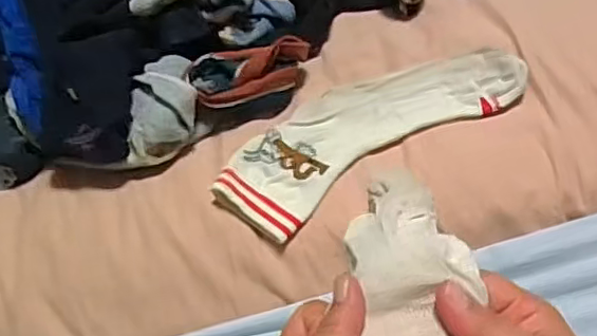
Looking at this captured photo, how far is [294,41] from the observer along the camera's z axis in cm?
53.7

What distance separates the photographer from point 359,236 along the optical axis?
337 millimetres

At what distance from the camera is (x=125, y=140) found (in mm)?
527

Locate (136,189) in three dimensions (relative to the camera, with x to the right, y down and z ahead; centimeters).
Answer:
(-12.7, 1.8, 52.3)

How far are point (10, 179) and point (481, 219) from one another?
387 millimetres

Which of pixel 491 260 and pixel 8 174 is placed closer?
pixel 491 260

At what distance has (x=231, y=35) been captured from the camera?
22.19 inches

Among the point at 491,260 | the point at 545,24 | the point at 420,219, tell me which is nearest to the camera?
the point at 420,219

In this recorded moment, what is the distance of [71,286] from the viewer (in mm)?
500

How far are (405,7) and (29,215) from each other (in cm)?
36.9

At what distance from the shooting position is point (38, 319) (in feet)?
1.65

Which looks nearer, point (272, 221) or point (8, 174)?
point (272, 221)

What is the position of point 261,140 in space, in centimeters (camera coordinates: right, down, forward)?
(-2.8, -2.2, 51.7)

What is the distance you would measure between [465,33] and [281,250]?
253 millimetres

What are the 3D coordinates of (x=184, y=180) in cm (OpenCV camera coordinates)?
(-8.9, 1.0, 52.0)

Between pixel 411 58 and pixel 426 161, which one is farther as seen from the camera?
pixel 411 58

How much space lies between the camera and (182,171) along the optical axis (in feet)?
1.72

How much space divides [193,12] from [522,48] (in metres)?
0.29

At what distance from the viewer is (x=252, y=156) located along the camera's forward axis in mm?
513

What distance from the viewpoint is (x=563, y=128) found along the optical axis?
0.49 m

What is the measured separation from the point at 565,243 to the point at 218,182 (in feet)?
0.90

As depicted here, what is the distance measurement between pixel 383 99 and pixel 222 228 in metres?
0.17

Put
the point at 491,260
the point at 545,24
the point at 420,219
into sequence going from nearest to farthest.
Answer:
the point at 420,219 → the point at 491,260 → the point at 545,24
